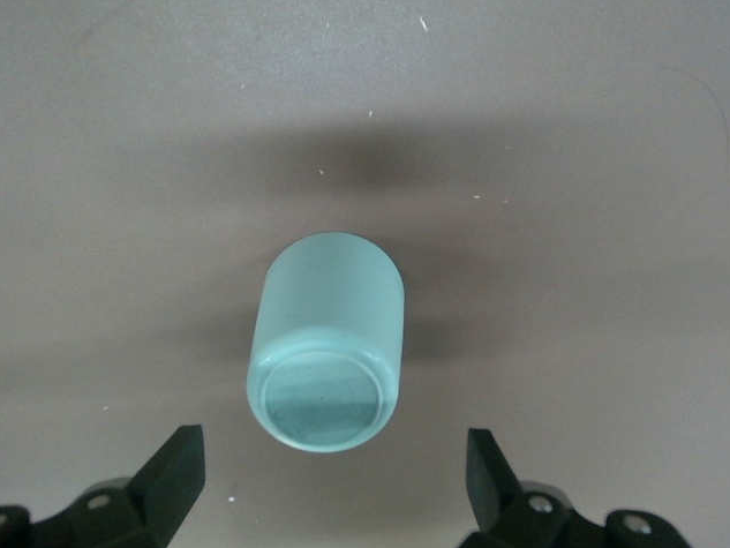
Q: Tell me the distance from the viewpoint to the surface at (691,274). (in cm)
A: About 23.5 cm.
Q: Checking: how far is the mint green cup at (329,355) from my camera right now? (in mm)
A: 157 mm from the camera.
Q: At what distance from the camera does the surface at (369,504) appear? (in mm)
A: It's about 302 mm away.
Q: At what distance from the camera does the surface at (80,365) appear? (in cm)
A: Roughly 25.4 cm.
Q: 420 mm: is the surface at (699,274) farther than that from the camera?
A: No.
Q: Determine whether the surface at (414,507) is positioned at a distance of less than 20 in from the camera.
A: Yes.
